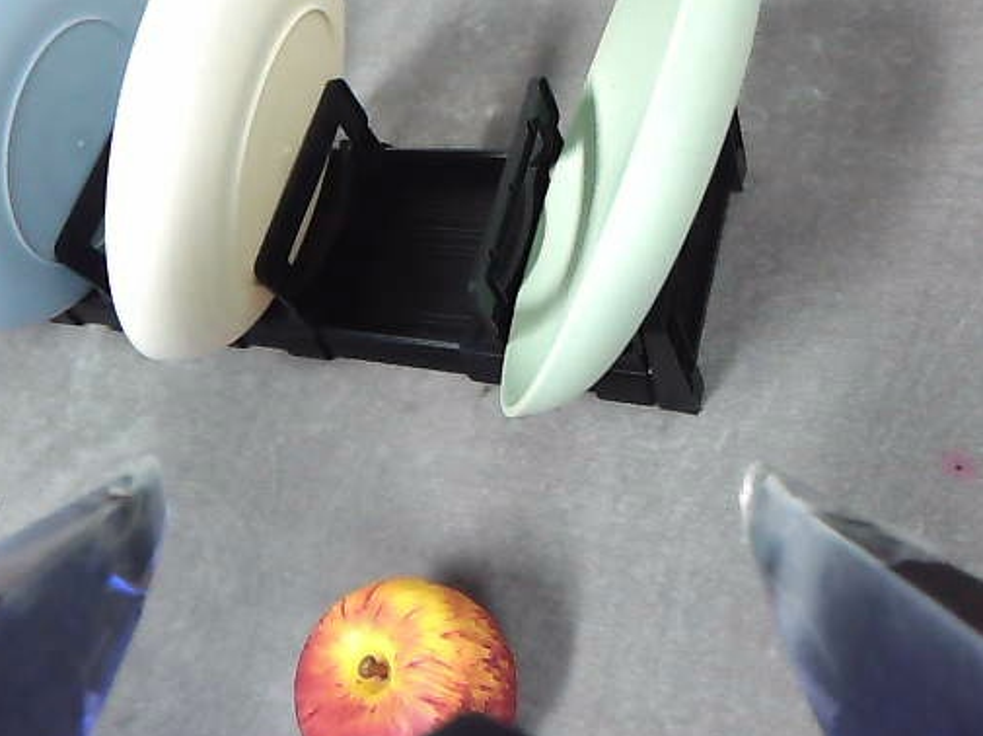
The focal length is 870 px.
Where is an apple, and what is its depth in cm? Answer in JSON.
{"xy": [400, 676], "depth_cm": 28.2}
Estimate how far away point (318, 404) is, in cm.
41.7
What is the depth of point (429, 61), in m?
0.493
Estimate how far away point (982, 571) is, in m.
0.291
